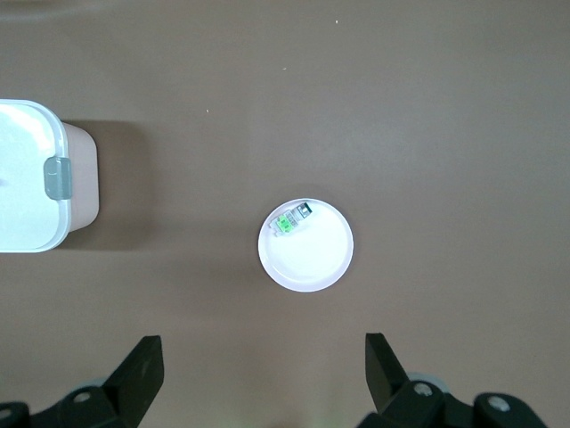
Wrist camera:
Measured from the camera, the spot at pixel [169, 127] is 66.7 cm away.
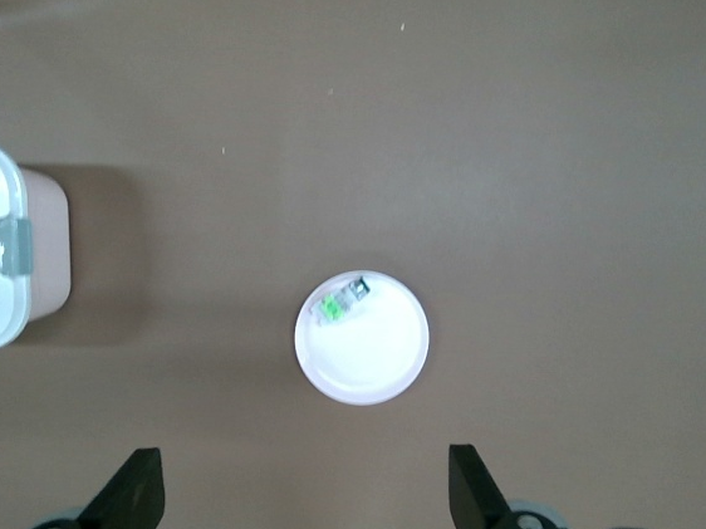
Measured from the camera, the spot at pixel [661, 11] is 65.6 cm away.
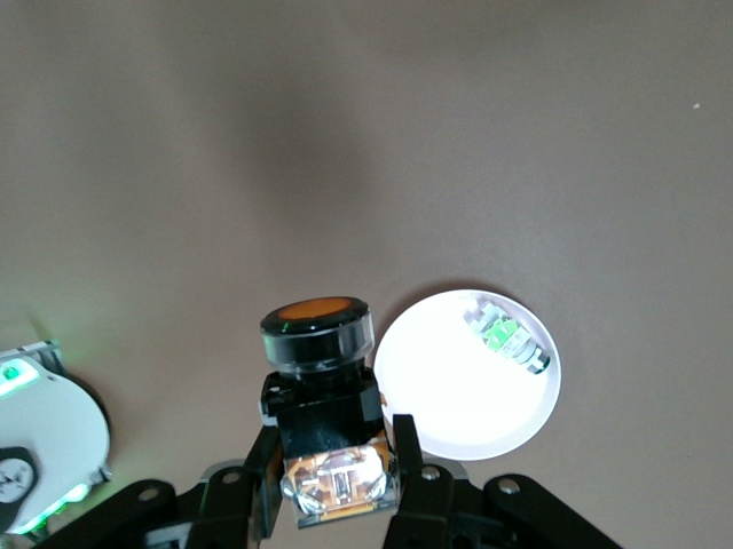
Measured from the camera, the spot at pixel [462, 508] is 10.8 cm away.
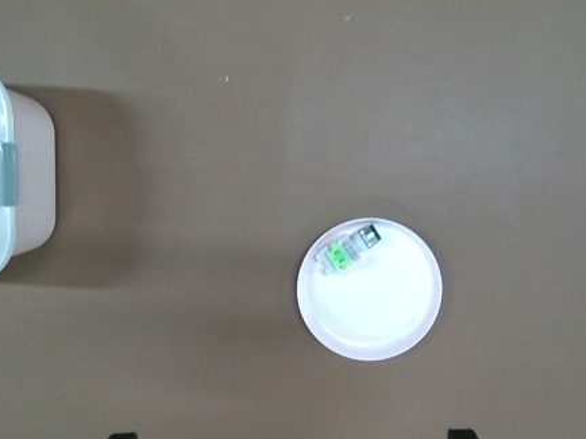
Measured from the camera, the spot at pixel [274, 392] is 69.7 cm away.
